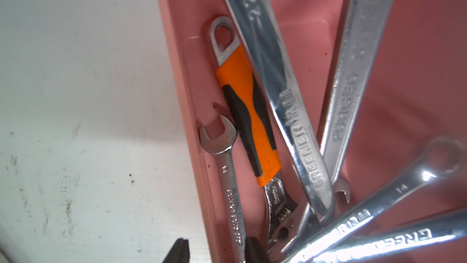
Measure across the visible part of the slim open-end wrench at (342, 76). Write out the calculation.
True span ≈ 2.1 cm
Endpoints: (329, 72), (366, 84)
Span in pixels = √((366 − 329)² + (84 − 72)²) = 39 px
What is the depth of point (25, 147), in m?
0.134
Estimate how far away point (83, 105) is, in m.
0.139
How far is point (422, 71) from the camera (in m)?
0.115
